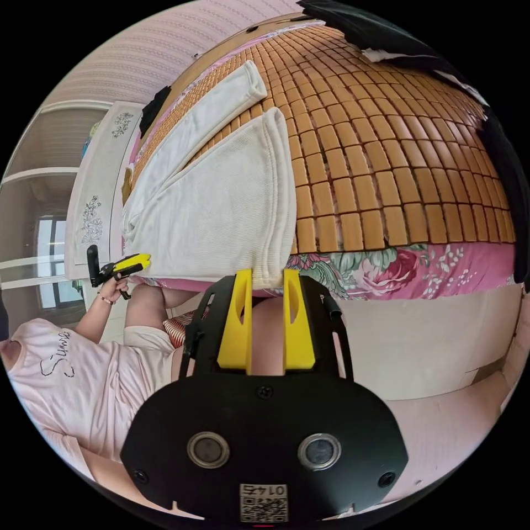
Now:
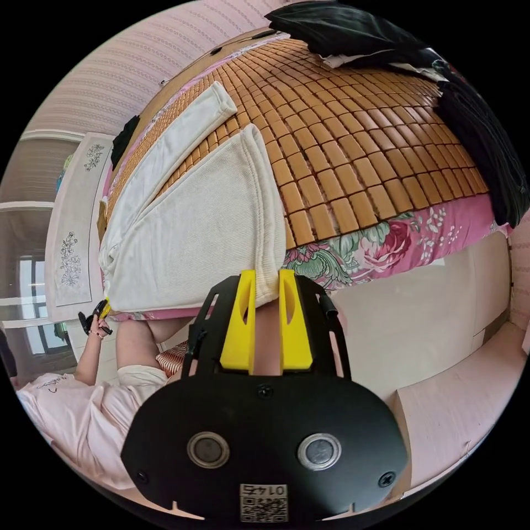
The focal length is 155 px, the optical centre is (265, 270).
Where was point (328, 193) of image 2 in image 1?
[340, 204]
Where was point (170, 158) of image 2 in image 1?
[196, 136]
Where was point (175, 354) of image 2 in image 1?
[181, 322]
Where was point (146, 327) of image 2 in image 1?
[158, 291]
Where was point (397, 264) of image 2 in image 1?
[397, 292]
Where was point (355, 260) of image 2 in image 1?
[353, 278]
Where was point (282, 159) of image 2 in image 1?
[300, 157]
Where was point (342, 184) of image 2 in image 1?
[357, 197]
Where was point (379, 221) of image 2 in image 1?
[386, 246]
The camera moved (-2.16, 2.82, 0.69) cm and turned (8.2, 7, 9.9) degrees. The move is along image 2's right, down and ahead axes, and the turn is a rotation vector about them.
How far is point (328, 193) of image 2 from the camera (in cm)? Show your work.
Same point in image 1: (340, 204)
Lens distortion: too large to triangulate
Depth by eye ≈ 15.3 cm
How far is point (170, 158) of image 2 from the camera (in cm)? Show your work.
Same point in image 1: (196, 136)
Lens distortion: too large to triangulate
Depth by eye ≈ 27.9 cm
